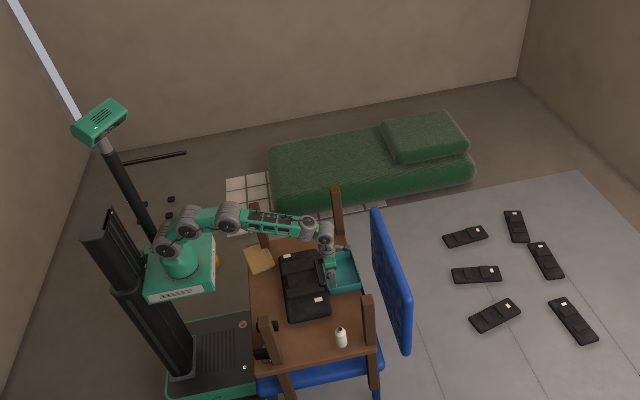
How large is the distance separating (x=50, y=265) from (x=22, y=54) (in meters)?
1.71

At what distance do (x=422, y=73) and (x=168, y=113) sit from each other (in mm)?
2486

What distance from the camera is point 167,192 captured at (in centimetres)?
386.0

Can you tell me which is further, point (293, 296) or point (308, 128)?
point (308, 128)

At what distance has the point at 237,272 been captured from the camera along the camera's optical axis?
122.80 inches

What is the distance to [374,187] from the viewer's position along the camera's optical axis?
10.879 feet

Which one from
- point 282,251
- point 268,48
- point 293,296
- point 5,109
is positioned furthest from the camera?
point 268,48

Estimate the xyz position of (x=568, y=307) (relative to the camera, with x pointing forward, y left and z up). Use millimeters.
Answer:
(2556, -1426, -617)

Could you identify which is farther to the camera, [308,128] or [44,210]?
[308,128]

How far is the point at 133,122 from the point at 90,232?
9.410 ft

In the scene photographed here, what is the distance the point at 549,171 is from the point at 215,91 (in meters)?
2.96

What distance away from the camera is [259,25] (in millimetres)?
3819

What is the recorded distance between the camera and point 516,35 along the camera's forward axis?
4.28 meters

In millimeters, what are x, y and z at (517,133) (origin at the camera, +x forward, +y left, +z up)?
(3906, -1732, 583)

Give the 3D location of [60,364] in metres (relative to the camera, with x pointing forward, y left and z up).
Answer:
(2.745, 1.599, -1.014)

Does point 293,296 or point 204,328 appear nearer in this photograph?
point 293,296

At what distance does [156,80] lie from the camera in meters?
3.99

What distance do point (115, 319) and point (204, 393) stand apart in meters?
1.06

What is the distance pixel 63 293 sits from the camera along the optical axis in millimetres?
3160

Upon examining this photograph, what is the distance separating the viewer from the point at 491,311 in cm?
261.7

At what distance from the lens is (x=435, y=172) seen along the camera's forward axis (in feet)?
10.95

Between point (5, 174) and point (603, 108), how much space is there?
173.04 inches

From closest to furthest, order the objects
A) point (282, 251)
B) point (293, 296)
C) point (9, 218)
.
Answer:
point (293, 296), point (282, 251), point (9, 218)
